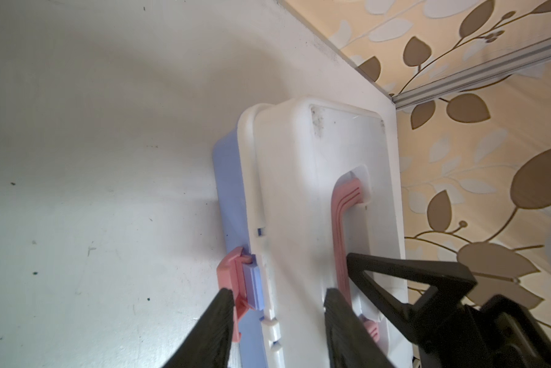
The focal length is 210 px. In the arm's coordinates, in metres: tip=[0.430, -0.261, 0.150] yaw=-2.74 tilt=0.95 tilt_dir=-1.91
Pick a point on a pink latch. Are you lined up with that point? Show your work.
Pink latch: pixel (230, 269)
Where the gripper would land if lowered vertically: (178, 264)
Offset right in the picture ≈ 0.028 m
Offset up in the picture ≈ -0.002 m
Picture right, in the arm's axes = (cos(yaw), sin(yaw)) = (cos(-2.74), sin(-2.74)) = (-0.920, -0.391)
Picture up, in the arm's axes = (-sin(yaw), cos(yaw)) = (0.391, -0.920)
Move = offset right · picture right + offset up · picture up = 0.028 · (-0.920, -0.391) + (-0.002) · (0.391, -0.920) = (-0.027, -0.009) m
Goal = tip + move = (0.430, -0.261) + (-0.027, -0.009) = (0.403, -0.270) m
Distance to move = √((-0.027)² + (-0.009)²) = 0.028 m
Lined up (within 0.02 m)? 0.028 ≥ 0.02, so no
